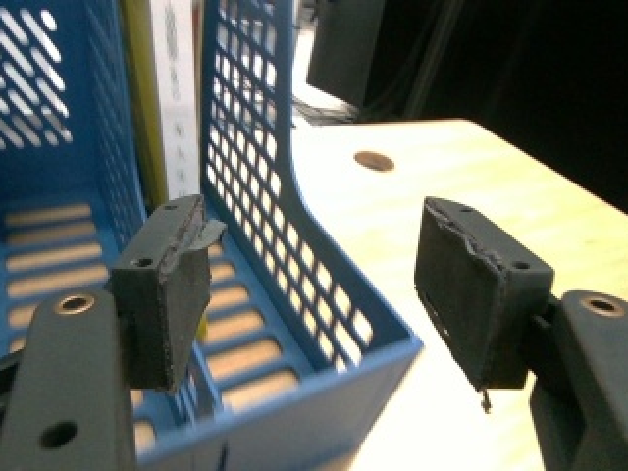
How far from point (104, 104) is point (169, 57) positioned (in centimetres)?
12.5

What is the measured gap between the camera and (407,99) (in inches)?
70.65

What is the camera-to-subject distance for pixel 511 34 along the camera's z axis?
140.6 centimetres

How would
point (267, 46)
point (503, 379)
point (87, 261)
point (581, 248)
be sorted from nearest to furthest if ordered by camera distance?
point (503, 379)
point (267, 46)
point (87, 261)
point (581, 248)

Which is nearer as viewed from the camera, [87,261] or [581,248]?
[87,261]

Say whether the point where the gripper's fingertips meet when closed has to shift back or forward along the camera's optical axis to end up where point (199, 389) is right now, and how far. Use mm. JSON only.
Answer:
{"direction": "forward", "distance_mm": 50}

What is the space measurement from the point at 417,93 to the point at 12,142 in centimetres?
155.1

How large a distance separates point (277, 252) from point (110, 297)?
204 mm

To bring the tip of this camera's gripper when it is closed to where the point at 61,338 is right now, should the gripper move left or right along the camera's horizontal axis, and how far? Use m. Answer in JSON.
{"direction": "left", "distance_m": 0.036}

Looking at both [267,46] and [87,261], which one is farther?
[87,261]

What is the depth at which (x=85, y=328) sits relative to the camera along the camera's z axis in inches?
2.55

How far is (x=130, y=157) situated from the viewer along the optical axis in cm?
19.3

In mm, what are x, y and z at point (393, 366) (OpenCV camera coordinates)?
(31, 51, 170)

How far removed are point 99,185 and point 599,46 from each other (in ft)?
4.63

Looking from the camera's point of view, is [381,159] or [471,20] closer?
[381,159]

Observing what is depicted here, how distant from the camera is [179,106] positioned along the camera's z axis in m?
0.16

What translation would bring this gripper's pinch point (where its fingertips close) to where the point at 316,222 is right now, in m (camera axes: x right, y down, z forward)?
(0.003, -0.002, 0.119)

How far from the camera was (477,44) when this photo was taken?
1492mm

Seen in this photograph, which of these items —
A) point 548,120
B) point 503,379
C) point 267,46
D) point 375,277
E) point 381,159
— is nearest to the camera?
point 503,379

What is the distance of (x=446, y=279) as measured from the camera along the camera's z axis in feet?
0.32

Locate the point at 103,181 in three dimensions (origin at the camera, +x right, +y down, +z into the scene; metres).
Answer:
(-0.161, -0.041, 0.313)

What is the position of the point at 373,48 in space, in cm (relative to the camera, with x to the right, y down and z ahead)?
(24.3, -77.5, 177.5)

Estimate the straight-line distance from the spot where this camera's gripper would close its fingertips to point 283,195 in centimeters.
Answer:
14.3

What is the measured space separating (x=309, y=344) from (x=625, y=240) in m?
0.39

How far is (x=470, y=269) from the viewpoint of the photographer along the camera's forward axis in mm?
89

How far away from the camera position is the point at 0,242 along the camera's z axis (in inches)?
10.93

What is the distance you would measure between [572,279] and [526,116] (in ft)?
4.08
